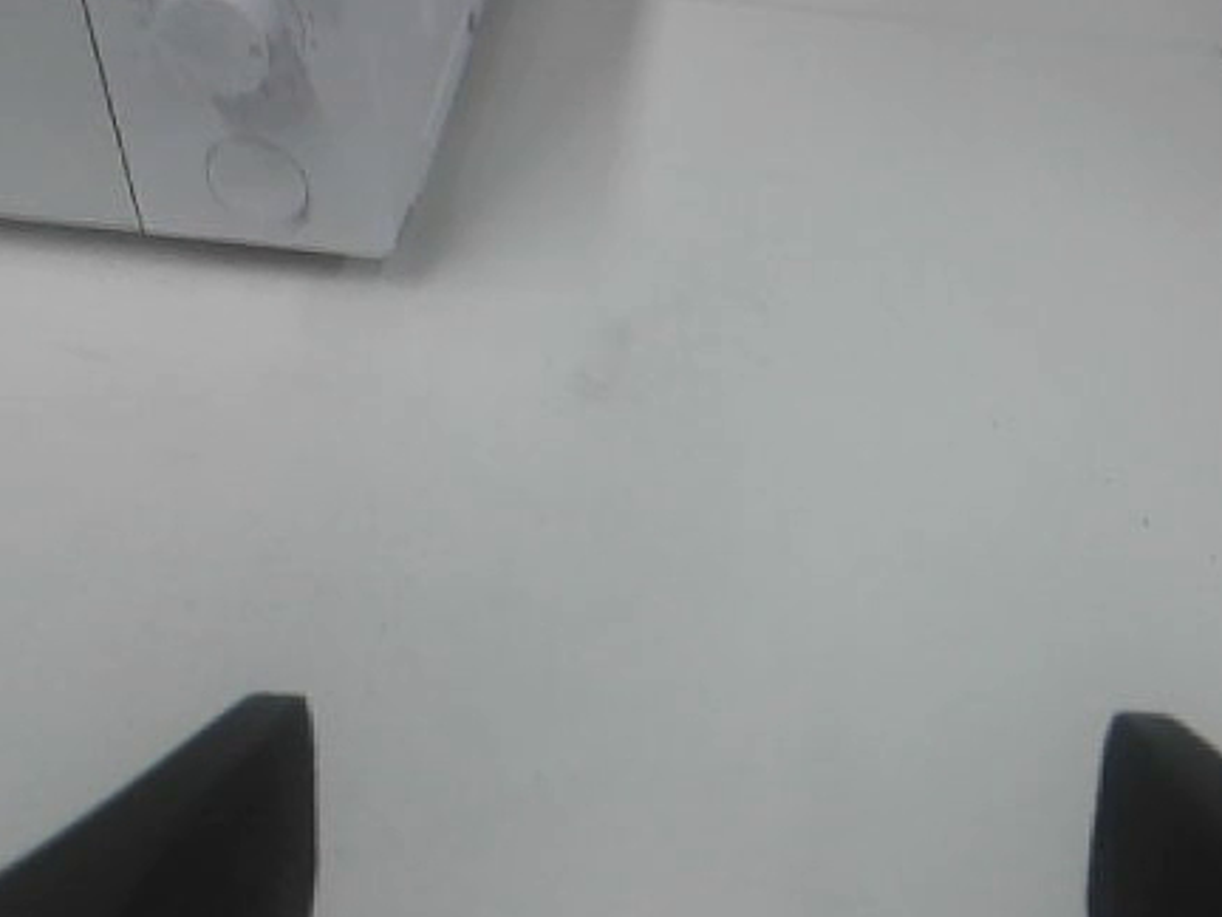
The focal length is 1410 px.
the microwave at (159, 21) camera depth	445mm
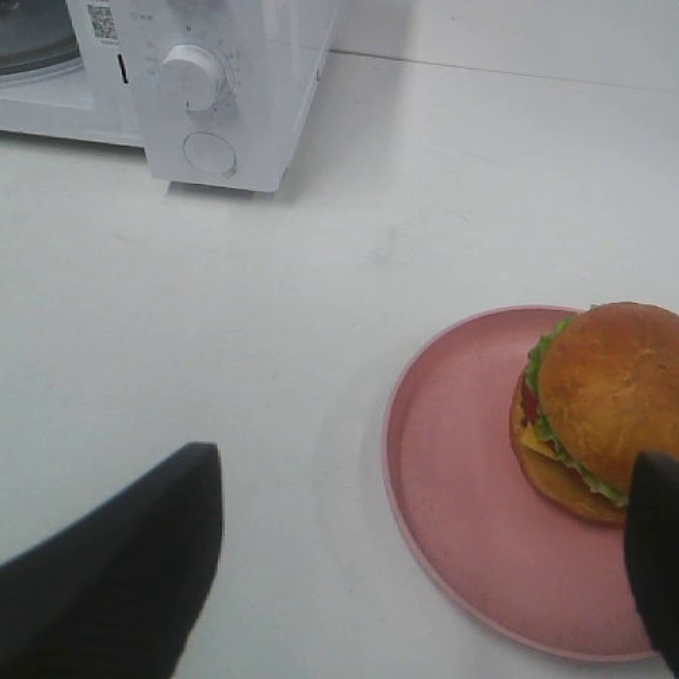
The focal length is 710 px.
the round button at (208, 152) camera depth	494mm
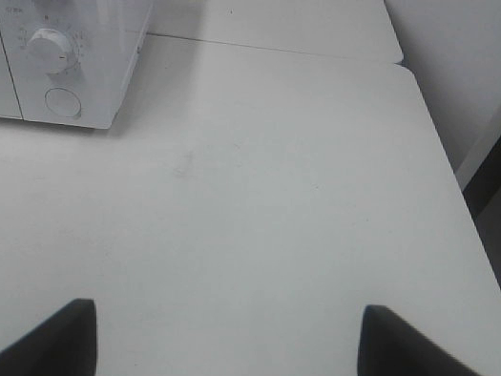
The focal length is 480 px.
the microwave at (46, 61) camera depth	441mm
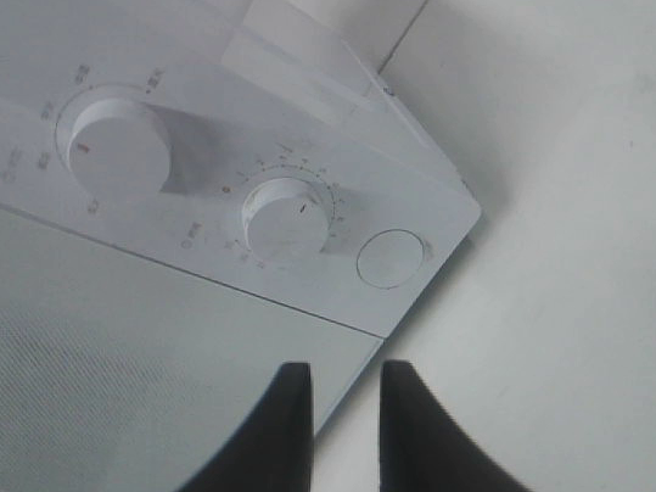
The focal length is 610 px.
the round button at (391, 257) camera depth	304mm
